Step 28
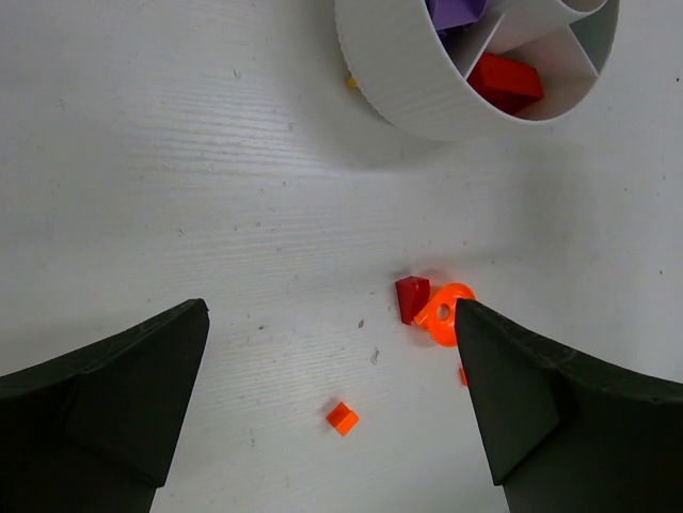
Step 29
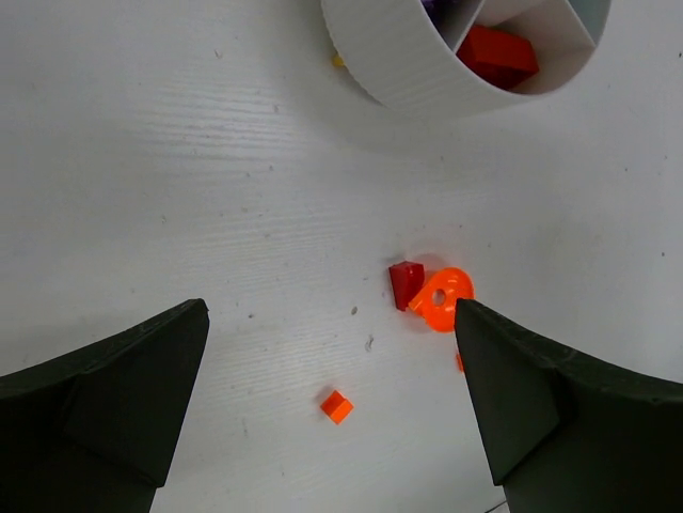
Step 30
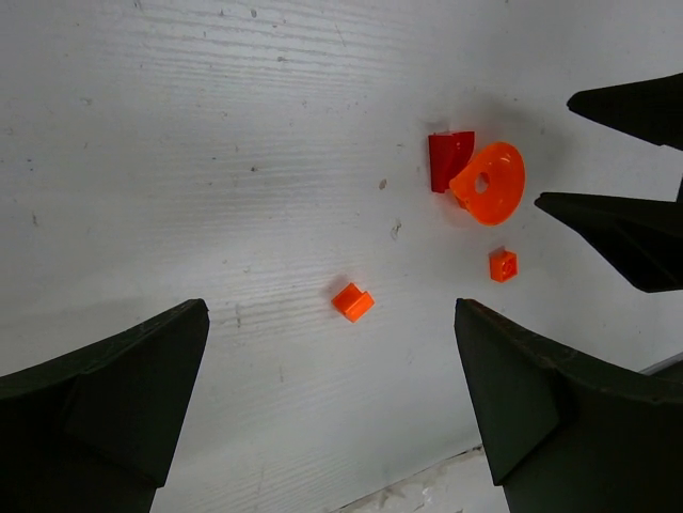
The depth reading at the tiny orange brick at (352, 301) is 21.7 centimetres.
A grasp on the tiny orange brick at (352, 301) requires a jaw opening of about 1.8 centimetres.
